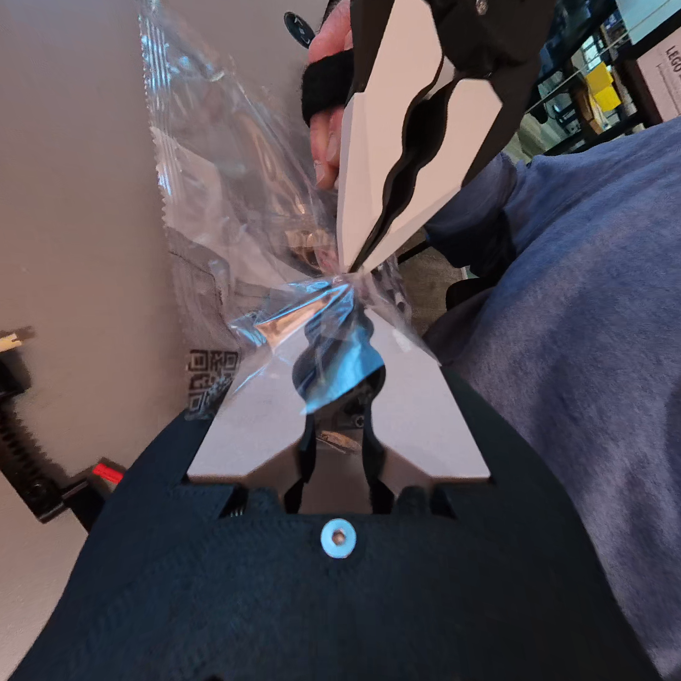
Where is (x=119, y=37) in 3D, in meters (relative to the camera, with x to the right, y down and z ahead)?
(-0.131, -0.179, 0.169)

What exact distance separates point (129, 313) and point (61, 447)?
2.50 inches

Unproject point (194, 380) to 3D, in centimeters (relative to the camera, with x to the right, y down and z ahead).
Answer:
(-5.4, 1.5, 10.7)

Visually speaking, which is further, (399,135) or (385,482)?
(399,135)

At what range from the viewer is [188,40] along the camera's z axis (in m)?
0.195

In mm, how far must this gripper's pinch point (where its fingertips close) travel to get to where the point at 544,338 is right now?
157

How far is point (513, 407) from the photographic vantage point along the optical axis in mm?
201

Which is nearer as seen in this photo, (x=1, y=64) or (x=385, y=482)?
(x=385, y=482)

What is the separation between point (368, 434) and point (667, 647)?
0.696ft

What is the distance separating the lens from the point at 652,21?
44.15 inches

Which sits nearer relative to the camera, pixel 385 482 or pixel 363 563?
pixel 363 563

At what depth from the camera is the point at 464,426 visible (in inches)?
2.91

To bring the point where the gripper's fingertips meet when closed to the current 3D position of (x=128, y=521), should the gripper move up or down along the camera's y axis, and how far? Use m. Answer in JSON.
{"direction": "down", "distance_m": 0.050}

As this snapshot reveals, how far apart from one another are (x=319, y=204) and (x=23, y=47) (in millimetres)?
164

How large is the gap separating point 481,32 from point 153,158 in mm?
173

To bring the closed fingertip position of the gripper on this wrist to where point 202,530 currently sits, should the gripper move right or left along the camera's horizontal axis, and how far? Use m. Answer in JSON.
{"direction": "left", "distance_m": 0.024}

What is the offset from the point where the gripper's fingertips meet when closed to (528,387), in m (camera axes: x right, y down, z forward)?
(0.132, 0.048, 0.048)

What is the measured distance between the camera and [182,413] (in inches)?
3.06

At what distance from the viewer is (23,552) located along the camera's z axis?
0.107 meters

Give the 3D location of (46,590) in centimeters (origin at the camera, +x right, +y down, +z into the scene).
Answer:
(-11.1, 9.4, 10.8)

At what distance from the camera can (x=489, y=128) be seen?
12.6cm

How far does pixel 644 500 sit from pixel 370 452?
185 mm

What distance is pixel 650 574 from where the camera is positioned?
0.147m

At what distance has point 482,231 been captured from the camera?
0.331 m

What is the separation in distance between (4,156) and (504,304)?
0.317m

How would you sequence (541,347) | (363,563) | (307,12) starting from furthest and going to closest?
(307,12) > (541,347) > (363,563)

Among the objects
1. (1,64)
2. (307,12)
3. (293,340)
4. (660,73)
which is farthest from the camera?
(660,73)
